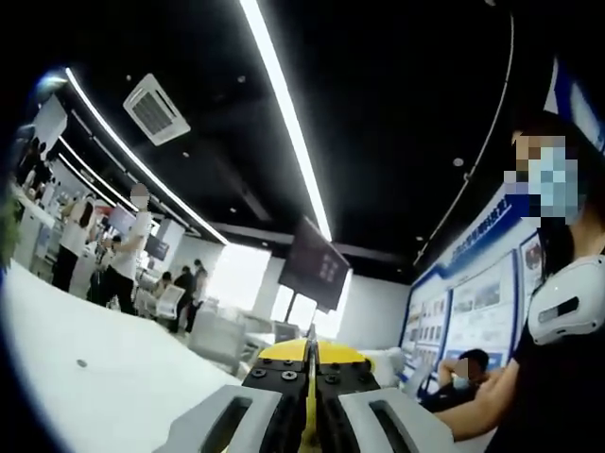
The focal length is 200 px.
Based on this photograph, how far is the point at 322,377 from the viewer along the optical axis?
63 mm

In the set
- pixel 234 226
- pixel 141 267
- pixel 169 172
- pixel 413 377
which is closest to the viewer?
pixel 413 377

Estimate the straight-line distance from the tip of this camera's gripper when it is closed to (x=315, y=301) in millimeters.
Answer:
974

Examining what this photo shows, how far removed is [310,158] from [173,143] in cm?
210.0

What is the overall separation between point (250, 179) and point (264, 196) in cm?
40.7

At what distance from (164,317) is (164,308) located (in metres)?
0.16

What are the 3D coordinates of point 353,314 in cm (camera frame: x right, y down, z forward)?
(92.7, 156.8, 442.4)

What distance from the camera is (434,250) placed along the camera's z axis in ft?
10.31

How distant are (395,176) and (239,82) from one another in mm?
1936

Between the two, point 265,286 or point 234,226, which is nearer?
point 234,226

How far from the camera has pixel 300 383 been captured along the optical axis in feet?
0.20

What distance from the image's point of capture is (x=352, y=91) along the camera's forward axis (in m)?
1.26

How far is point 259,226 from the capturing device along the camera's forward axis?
4.20 m

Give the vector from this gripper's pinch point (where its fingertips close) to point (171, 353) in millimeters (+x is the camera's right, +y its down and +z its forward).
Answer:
(-652, 440, 532)

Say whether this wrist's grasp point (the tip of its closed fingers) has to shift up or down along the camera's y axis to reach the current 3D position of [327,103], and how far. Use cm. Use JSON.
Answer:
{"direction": "up", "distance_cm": 132.8}

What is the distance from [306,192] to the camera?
2736mm

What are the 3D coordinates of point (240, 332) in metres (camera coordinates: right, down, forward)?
(-0.610, 0.717, 1.499)

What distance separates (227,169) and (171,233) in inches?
151.93

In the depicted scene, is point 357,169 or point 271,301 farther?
point 271,301

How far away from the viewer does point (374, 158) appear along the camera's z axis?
1918 mm

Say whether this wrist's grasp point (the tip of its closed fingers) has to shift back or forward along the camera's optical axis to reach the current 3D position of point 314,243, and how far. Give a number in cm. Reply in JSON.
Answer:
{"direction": "forward", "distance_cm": 90.8}

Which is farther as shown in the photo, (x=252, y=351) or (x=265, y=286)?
(x=265, y=286)

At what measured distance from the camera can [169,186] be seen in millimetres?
3224

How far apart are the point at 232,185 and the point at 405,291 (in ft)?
14.30

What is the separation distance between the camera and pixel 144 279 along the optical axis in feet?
8.13

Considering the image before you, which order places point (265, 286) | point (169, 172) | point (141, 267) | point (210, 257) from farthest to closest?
point (210, 257)
point (265, 286)
point (169, 172)
point (141, 267)

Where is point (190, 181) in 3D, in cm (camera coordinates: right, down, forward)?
(-220.8, -118.6, 297.4)
